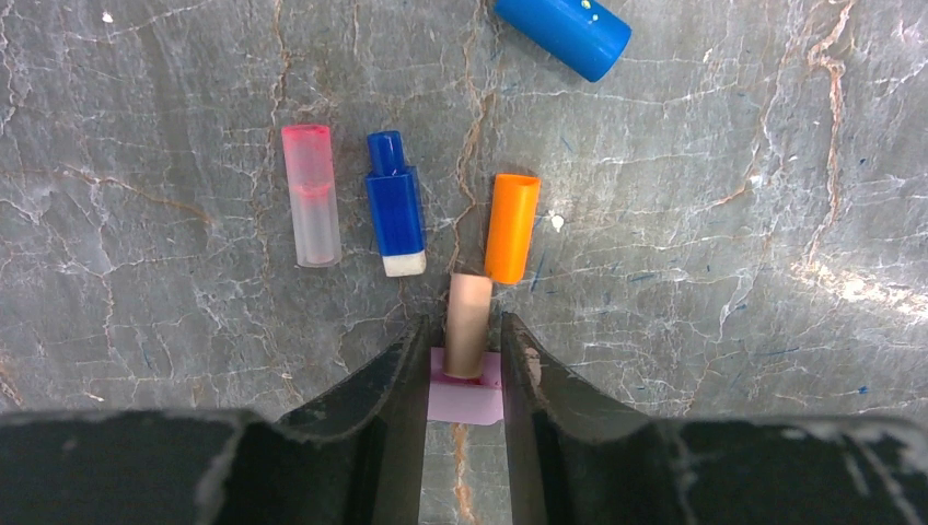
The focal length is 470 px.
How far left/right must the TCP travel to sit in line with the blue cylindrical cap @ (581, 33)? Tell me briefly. 2.8 cm to the right.
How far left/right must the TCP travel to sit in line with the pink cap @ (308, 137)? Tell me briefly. 4.1 cm to the left.
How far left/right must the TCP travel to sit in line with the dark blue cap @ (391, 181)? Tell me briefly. 1.9 cm to the left.
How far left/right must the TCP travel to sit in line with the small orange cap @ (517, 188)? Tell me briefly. 1.4 cm to the right.
